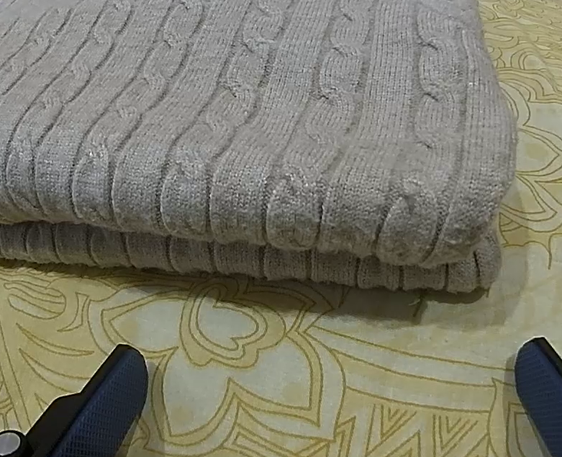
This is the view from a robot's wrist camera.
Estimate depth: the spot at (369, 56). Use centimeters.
I'd say 12 cm.
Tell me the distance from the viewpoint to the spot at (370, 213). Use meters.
Looks like 0.10 m.
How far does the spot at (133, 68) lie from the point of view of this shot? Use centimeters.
About 13 cm from the camera.
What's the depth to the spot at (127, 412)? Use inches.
Its depth is about 4 in.
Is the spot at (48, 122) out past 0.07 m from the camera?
yes
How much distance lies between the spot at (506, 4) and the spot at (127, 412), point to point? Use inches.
Looks like 11 in.
